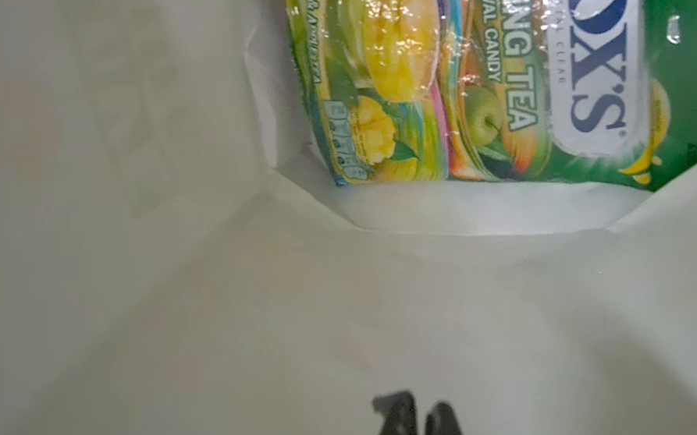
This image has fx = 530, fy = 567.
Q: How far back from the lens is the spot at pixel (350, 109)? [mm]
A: Roughly 201 mm.
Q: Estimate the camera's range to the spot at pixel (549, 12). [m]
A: Roughly 0.137 m.
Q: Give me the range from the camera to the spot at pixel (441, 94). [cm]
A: The camera is 18.2 cm from the spot at pixel (441, 94).
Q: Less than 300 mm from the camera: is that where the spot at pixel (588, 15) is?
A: yes
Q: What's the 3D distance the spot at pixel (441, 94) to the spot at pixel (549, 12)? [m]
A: That's roughly 0.053 m.
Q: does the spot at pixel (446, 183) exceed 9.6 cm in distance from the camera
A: yes
